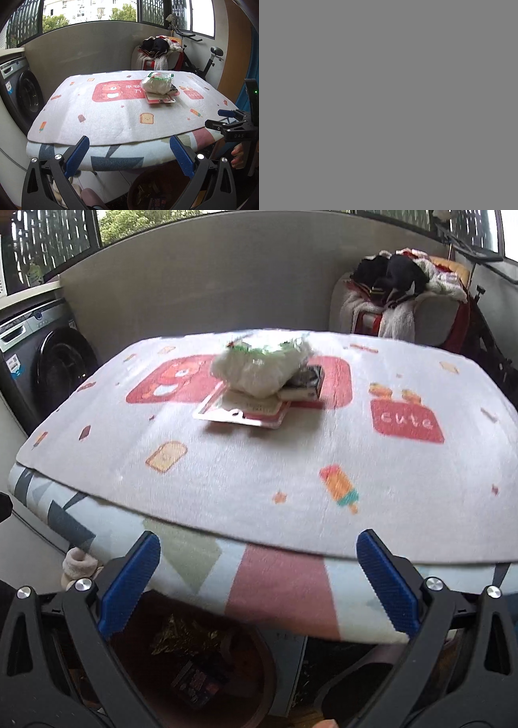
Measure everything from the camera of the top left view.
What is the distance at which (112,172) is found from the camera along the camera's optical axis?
56.8cm

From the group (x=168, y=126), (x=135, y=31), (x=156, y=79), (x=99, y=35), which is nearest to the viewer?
(x=168, y=126)

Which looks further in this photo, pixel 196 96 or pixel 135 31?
pixel 135 31

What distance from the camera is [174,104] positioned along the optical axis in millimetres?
335

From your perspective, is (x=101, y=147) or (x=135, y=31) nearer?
(x=101, y=147)

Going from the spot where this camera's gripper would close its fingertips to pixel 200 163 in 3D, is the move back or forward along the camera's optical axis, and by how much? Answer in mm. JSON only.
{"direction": "back", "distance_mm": 76}

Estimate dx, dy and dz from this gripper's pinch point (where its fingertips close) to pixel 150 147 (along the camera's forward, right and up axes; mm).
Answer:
(84, 50, -60)

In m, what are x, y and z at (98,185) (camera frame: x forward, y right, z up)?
(0.481, -0.197, -0.517)

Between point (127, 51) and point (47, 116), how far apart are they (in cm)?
127.2

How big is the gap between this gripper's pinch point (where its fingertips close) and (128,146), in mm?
105

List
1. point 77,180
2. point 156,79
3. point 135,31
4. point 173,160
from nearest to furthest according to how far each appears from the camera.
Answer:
point 173,160
point 156,79
point 77,180
point 135,31

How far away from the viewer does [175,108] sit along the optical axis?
319 mm

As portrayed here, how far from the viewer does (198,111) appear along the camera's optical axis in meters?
0.30

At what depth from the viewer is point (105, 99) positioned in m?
0.37

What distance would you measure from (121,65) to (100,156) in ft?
4.32

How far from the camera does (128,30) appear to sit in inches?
40.49

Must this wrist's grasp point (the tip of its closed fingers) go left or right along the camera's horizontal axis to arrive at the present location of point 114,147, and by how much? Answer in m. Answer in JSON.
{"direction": "left", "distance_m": 0.033}

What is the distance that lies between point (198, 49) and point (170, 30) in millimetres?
651

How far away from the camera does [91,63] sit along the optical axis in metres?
1.06

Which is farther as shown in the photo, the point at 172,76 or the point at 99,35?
the point at 99,35

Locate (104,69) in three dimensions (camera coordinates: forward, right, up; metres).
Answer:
(1.203, -0.318, 0.490)

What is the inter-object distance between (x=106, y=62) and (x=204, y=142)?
4.167ft

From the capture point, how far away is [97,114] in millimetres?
301

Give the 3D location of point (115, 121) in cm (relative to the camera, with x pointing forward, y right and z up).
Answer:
(28.0, -3.6, -3.9)

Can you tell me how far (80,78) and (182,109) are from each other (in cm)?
57.7

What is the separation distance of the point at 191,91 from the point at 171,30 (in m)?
1.74

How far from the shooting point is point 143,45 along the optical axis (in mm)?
1118
